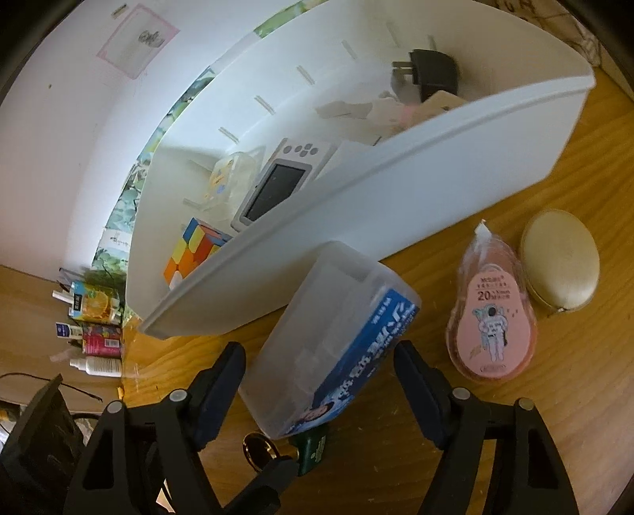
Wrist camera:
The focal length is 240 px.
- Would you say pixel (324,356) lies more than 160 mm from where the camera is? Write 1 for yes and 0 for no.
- 0
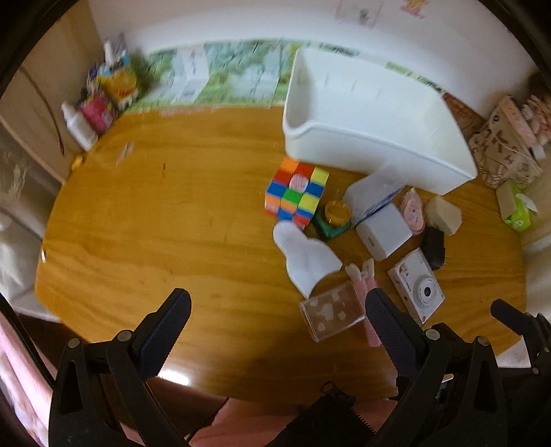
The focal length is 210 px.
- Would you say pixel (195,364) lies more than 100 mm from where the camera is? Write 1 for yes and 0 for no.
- 1
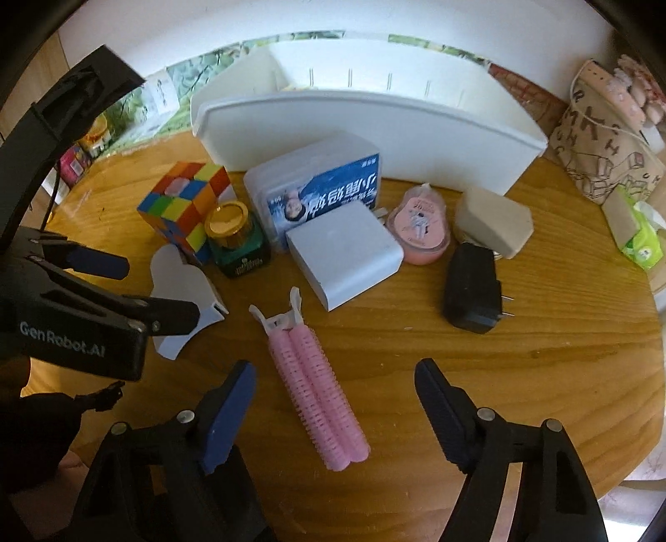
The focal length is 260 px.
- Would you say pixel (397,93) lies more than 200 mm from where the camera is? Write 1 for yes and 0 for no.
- 1
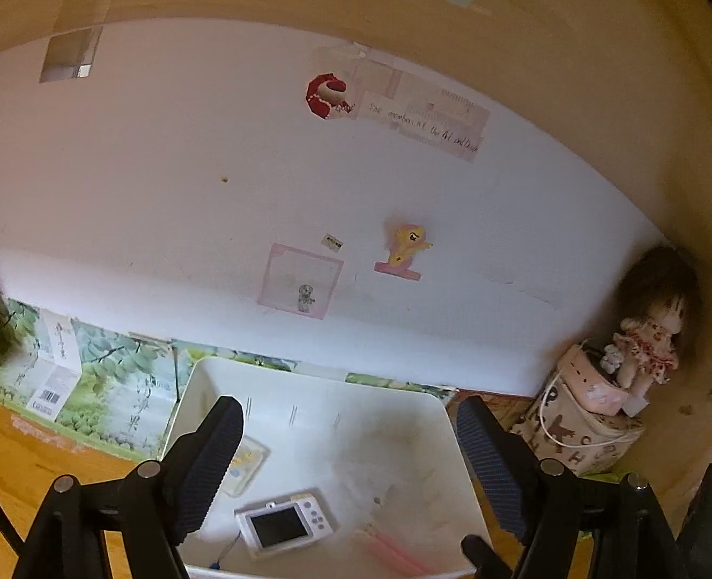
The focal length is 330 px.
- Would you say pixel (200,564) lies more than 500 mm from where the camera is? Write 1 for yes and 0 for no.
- 0
